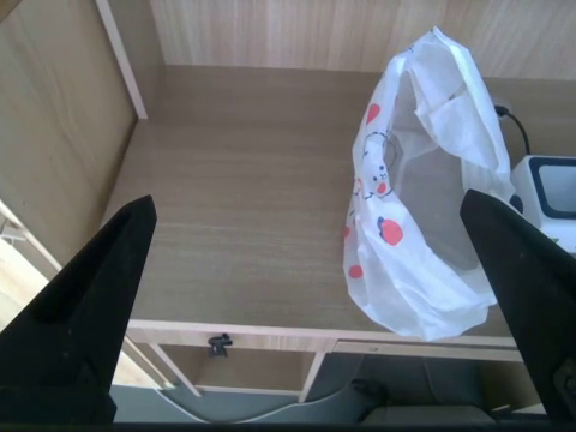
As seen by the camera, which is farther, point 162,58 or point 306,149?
point 162,58

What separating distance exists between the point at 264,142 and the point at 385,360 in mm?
797

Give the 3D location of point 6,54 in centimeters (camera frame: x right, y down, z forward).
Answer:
(-25.8, -14.8, 35.6)

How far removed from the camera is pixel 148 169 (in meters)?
0.573

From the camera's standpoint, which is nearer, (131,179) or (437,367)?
(131,179)

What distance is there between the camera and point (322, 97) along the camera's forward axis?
0.685 meters

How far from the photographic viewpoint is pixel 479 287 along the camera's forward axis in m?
0.405

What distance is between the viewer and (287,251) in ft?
1.672

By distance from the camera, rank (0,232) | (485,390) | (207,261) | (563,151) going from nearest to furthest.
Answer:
(0,232) → (207,261) → (563,151) → (485,390)

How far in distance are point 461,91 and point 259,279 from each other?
33.8cm

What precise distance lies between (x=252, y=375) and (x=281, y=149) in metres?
0.627

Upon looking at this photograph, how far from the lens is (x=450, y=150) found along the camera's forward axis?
0.546m

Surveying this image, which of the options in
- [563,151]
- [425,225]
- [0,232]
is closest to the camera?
[0,232]

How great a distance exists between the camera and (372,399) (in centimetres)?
107.2

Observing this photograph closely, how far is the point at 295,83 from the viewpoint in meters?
0.703

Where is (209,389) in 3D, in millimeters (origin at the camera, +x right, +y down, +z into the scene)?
(-202, 443, 1005)

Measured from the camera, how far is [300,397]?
3.310 feet

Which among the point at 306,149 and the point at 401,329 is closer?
the point at 401,329

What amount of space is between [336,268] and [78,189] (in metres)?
0.338

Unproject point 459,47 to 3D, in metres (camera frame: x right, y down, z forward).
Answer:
(0.194, -0.192, 0.472)

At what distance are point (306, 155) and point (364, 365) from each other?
2.444 feet

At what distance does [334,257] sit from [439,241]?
14.0 centimetres

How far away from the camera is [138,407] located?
3.356ft
